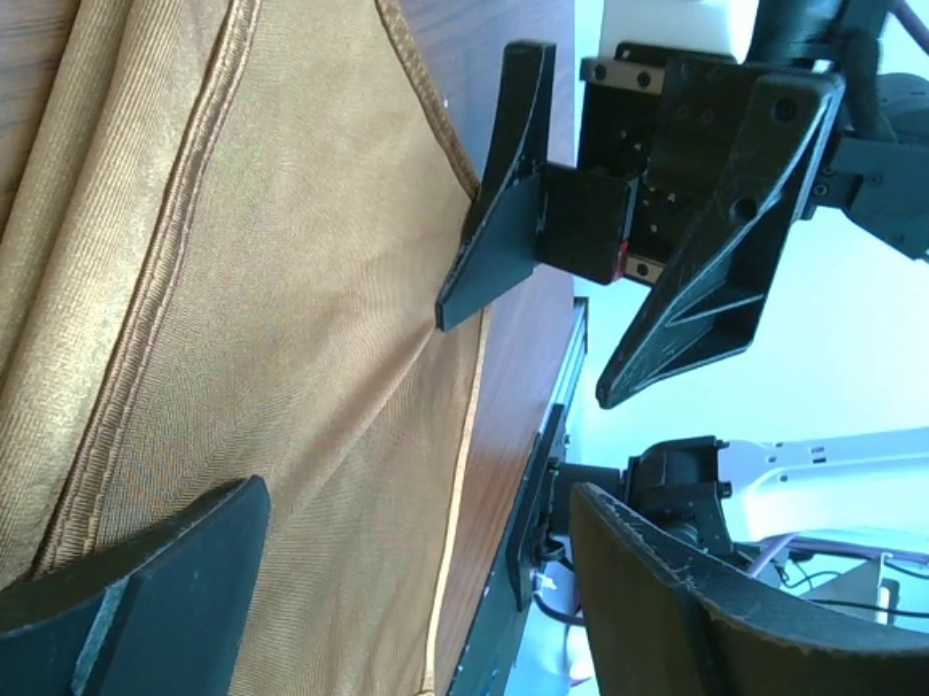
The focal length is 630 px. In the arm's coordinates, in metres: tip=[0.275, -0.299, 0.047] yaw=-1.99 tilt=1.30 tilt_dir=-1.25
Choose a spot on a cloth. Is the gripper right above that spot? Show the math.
Cloth: pixel (231, 245)
Going straight down, the gripper lands at: (270, 477)
Offset right in the image ≈ -0.014 m
Offset up in the image ≈ 0.057 m
Image right, in the arm's axes = (cos(yaw), sin(yaw)) = (cos(-1.99), sin(-1.99)) = (-0.407, -0.913)
Image up, in the arm's axes = (-sin(yaw), cos(yaw)) = (0.913, -0.407)
Move = offset right · image right + offset up · image up = -0.014 · (-0.407, -0.913) + 0.057 · (0.913, -0.407) = (0.058, -0.010) m
New position = tip + move = (0.275, -0.299) + (0.058, -0.010) = (0.333, -0.309) m
Length of the move = √(0.058² + (-0.010)²) = 0.059 m
Lined up (within 0.02 m)? 0.059 ≥ 0.02, so no
